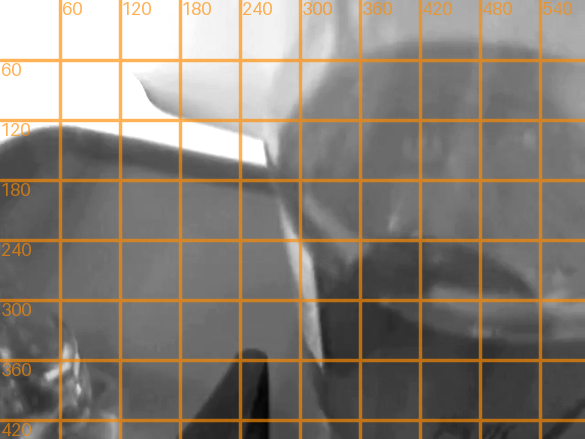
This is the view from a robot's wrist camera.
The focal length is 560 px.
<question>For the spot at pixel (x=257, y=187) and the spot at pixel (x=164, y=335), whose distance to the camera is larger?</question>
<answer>The spot at pixel (x=257, y=187)</answer>
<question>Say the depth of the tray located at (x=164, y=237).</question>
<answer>About 28.3 cm</answer>
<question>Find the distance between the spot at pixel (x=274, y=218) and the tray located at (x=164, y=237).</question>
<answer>About 5.7 cm</answer>
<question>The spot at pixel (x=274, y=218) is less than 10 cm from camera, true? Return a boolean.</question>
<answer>False</answer>
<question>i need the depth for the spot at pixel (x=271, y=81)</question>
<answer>About 32.9 cm</answer>
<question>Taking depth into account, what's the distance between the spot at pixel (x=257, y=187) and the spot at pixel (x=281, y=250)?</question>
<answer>About 4.3 cm</answer>
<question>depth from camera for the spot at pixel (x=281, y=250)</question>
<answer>About 27.4 cm</answer>
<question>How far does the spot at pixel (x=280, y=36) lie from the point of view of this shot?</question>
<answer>About 30.3 cm</answer>
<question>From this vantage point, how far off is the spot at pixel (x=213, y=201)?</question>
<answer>About 29.6 cm</answer>
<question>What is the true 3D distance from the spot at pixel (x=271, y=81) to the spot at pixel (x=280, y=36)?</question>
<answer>About 3.2 cm</answer>
